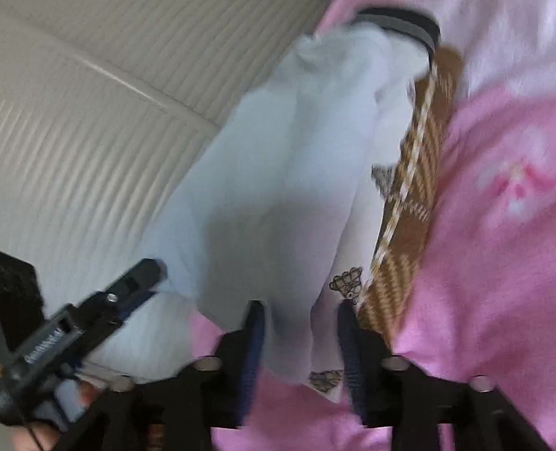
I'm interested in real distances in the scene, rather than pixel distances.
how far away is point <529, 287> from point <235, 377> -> approximately 12.1 cm
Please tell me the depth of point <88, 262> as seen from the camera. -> approximately 76.2 cm
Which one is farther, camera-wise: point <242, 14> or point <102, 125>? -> point <242, 14>
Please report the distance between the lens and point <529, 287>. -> approximately 8.8 cm
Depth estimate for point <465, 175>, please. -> approximately 13.9 cm
